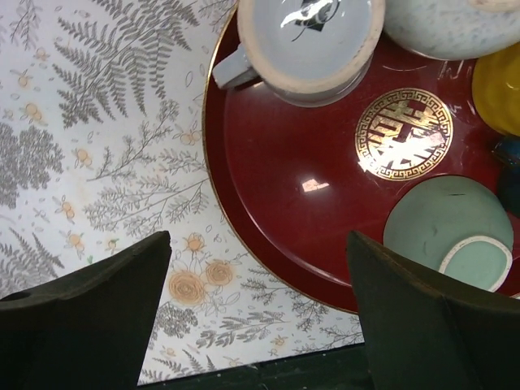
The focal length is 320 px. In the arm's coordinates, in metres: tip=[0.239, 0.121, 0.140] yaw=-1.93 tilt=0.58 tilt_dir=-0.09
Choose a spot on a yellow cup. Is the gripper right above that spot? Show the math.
Yellow cup: pixel (497, 71)
Where the gripper would land: (286, 174)
Gap right in the picture ≈ 0.130 m
Gap up in the picture ≈ 0.078 m
Picture right, in the arm's axes = (cos(yaw), sin(yaw)) = (cos(-1.93), sin(-1.93)) = (-0.352, -0.936)
Picture up, in the arm's axes = (-sin(yaw), cos(yaw)) = (0.936, -0.352)
Move = gap right × picture right + gap up × picture up = 0.130 × (-0.352, -0.936) + 0.078 × (0.936, -0.352) = (0.027, -0.149) m
Goal = tip + move = (0.239, 0.121) + (0.027, -0.149) = (0.266, -0.028) m
Distance to move = √(0.027² + (-0.149)²) = 0.151 m
Lined up (within 0.02 m)? 0.151 ≥ 0.02, so no
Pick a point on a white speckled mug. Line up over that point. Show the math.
White speckled mug: pixel (434, 28)
Where the gripper would land: (286, 174)
Gap right in the picture ≈ 0.077 m
Gap up in the picture ≈ 0.094 m
Picture right, in the arm's axes = (cos(yaw), sin(yaw)) = (cos(-1.93), sin(-1.93)) = (-0.352, -0.936)
Picture up, in the arm's axes = (-sin(yaw), cos(yaw)) = (0.936, -0.352)
Move = gap right × picture right + gap up × picture up = 0.077 × (-0.352, -0.936) + 0.094 × (0.936, -0.352) = (0.061, -0.105) m
Goal = tip + move = (0.239, 0.121) + (0.061, -0.105) = (0.300, 0.016) m
Distance to move = √(0.061² + (-0.105)²) = 0.121 m
Lined up before the move (within 0.02 m)? 0.121 ≥ 0.02, so no
